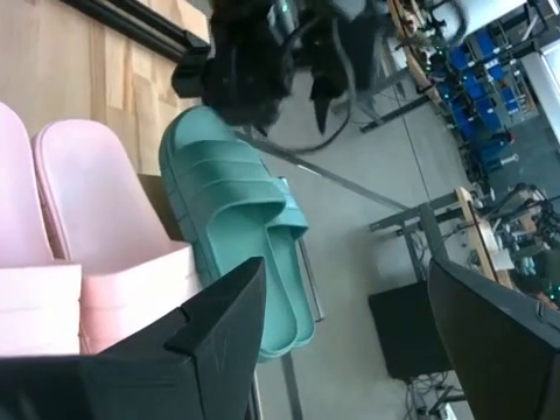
To place a caption next to the pink slides located at column 56, row 210 inside the gap between the pink slides located at column 56, row 210 and the gripper, should it sit to the right or left of the pink slides located at column 56, row 210?
=> Right.
From the camera's perspective, if the gripper moves sideways to knock the pink slides located at column 56, row 210 aside, is the gripper side closest to the pink slides located at column 56, row 210 its right or left?
=> Left.
